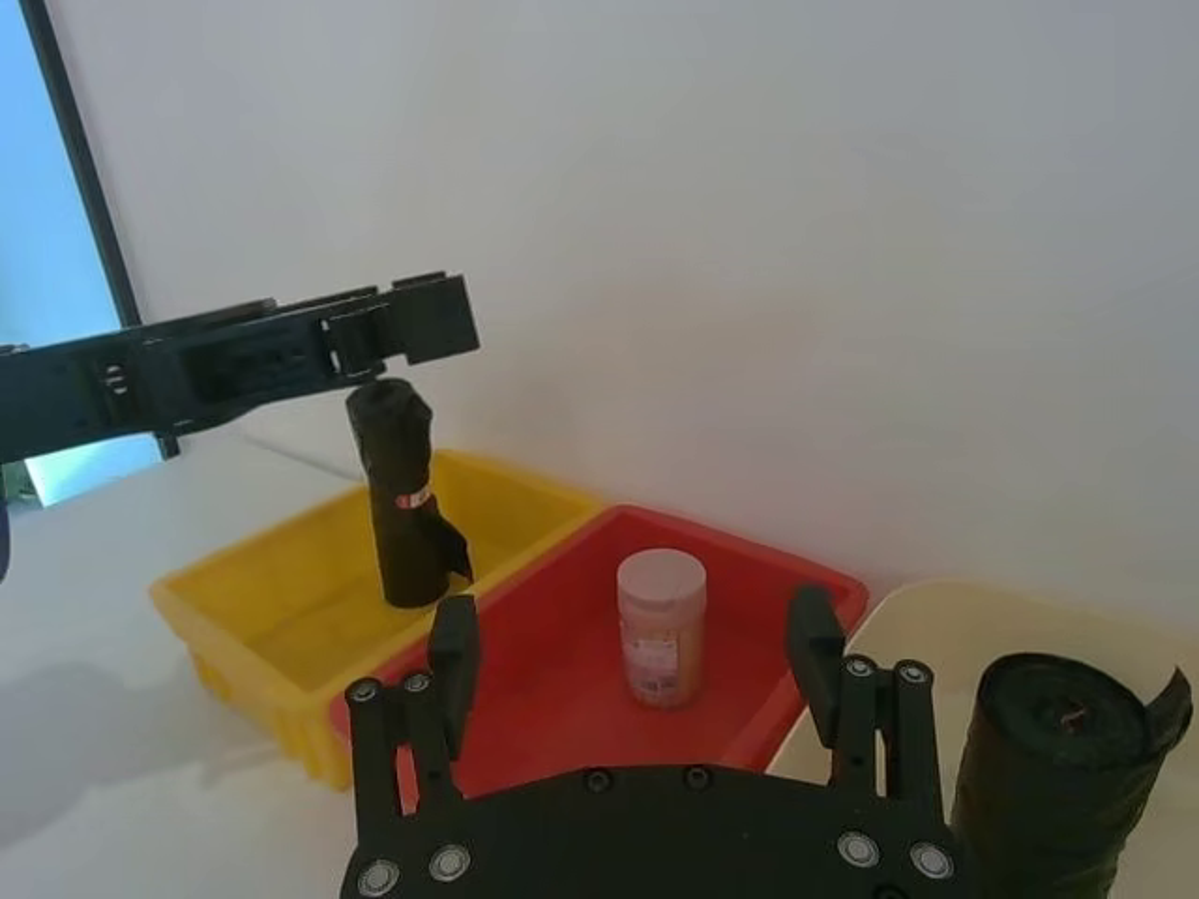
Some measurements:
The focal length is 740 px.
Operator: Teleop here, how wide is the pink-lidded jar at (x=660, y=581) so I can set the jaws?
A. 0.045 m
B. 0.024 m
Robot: A. 0.045 m
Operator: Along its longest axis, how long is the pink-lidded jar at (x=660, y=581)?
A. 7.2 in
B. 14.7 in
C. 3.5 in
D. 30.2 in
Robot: C. 3.5 in
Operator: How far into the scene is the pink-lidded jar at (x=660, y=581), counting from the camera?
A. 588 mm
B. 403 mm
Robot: B. 403 mm
